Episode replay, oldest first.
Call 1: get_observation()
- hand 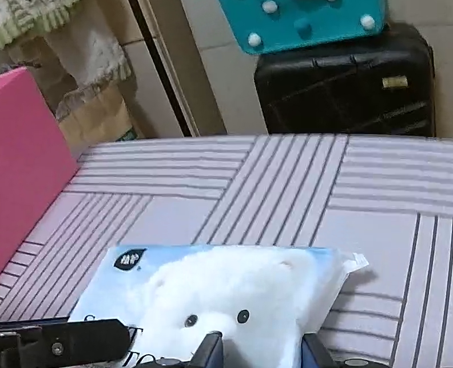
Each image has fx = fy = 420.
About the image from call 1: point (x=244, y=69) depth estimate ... 1.087 metres
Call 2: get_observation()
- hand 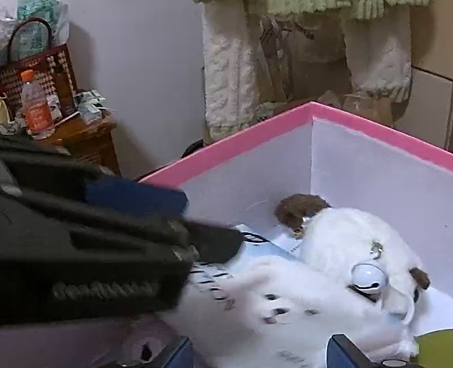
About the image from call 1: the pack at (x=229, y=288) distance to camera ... 0.165 metres
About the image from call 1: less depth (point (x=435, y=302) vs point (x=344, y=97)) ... point (x=435, y=302)
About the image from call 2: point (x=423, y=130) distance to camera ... 1.156 metres
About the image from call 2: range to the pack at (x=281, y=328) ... 0.187 metres
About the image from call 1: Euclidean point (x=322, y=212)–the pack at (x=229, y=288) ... 0.097 metres
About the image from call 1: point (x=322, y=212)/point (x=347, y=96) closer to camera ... point (x=322, y=212)
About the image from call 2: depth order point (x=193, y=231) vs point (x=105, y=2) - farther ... point (x=105, y=2)
